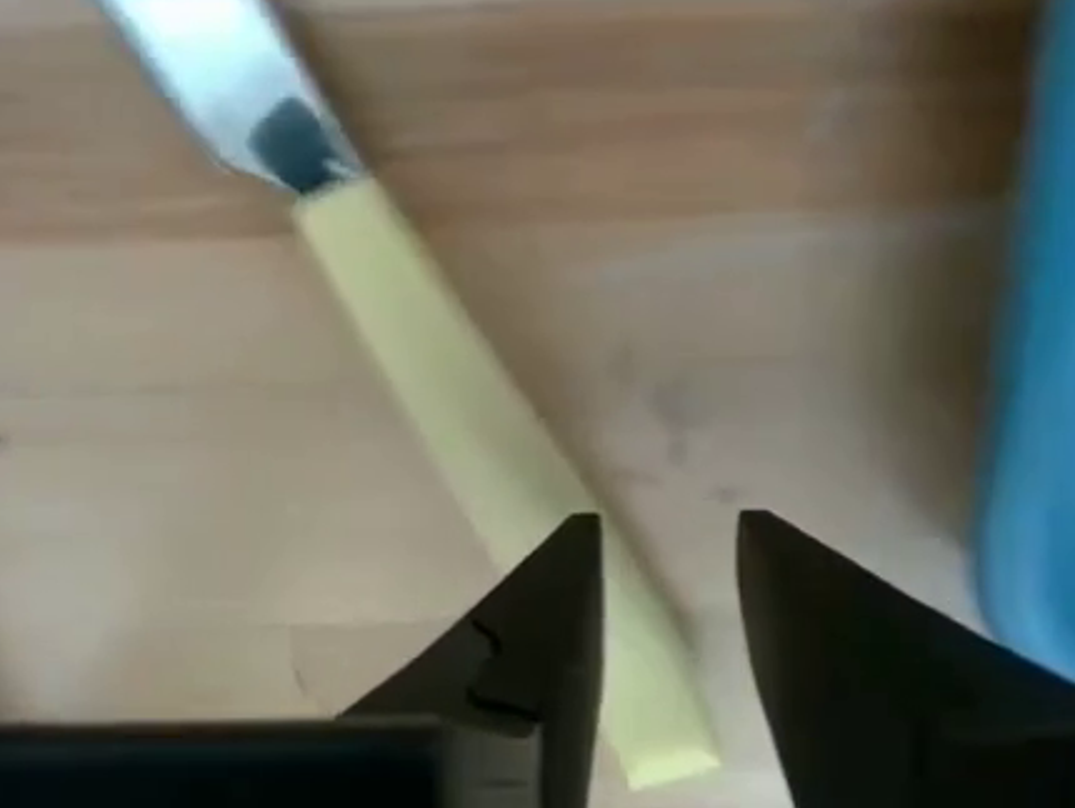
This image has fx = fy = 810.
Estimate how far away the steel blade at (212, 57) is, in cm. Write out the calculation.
Actual span ≈ 1.7 cm
Endpoints: (161, 87), (278, 19)
Apparent span = √((278 − 161)² + (87 − 19)²) = 135 px
Depth = focal length × actual span / apparent span = 810 × 1.7 / 135 = 10.2 cm
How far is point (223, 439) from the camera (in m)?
0.128
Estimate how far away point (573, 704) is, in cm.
7.4
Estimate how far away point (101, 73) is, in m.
0.100
